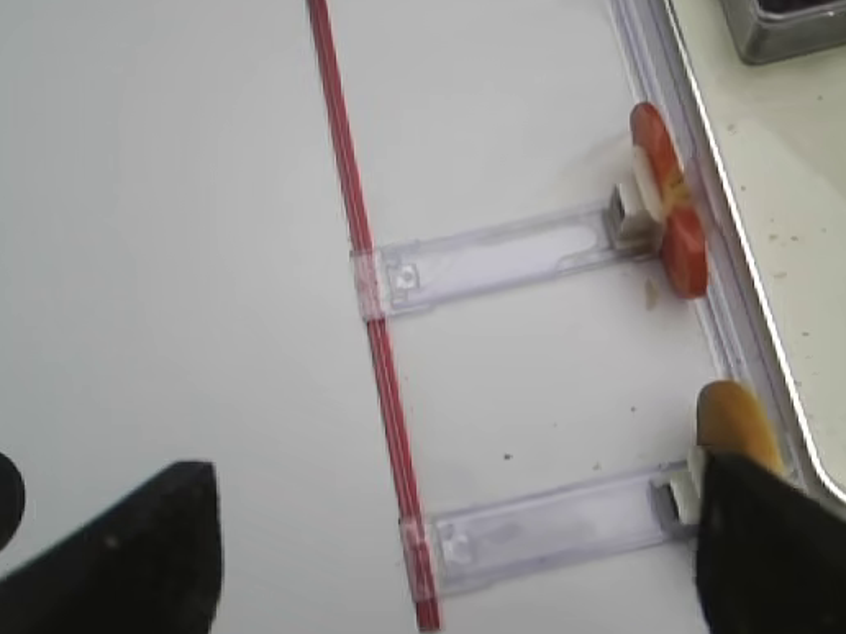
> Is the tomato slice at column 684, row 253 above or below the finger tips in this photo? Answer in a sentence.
The tomato slice at column 684, row 253 appears above the finger tips in the photo.
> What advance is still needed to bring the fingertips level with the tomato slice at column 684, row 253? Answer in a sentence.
Depth-wise, along the approach, the tomato slice at column 684, row 253 lies in front of the fingers by 23.6 centimetres.
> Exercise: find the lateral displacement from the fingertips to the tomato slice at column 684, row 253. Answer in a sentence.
Lining my fingers up with the tomato slice at column 684, row 253 takes a sideways move of 10.2 centimetres right.
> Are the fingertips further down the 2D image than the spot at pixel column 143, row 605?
No.
